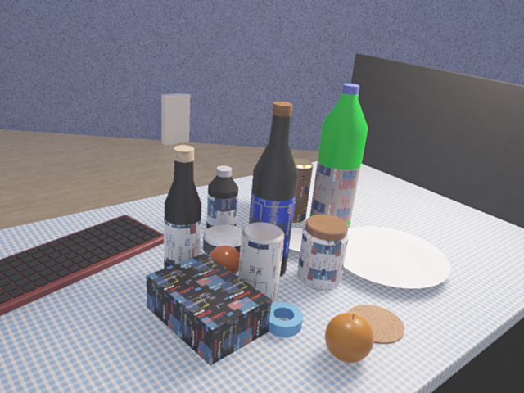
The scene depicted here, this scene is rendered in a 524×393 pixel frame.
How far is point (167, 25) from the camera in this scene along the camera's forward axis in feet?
12.163

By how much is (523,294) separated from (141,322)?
0.668 meters

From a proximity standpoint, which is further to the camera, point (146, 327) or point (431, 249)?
point (431, 249)

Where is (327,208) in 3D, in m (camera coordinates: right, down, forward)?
(0.131, 0.024, 0.950)

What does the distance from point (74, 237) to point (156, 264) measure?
0.542 ft

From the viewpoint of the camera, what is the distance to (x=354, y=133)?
2.906ft

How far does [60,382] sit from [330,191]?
576 millimetres

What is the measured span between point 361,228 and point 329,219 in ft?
0.682

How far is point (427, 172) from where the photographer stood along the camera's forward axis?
1274 millimetres

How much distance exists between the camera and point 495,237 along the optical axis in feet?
3.449

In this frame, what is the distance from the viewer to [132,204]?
1.050 metres

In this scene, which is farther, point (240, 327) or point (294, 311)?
point (294, 311)

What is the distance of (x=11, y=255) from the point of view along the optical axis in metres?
0.797

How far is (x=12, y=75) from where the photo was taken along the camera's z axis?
381.2 cm

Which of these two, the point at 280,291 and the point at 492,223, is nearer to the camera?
the point at 280,291

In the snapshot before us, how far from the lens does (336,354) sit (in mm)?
634

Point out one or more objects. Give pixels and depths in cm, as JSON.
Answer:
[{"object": "jar", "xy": [322, 251], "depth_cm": 77.0}, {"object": "bottle", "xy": [340, 157], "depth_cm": 90.4}]

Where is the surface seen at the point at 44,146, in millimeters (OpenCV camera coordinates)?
(-1708, -396, 3698)
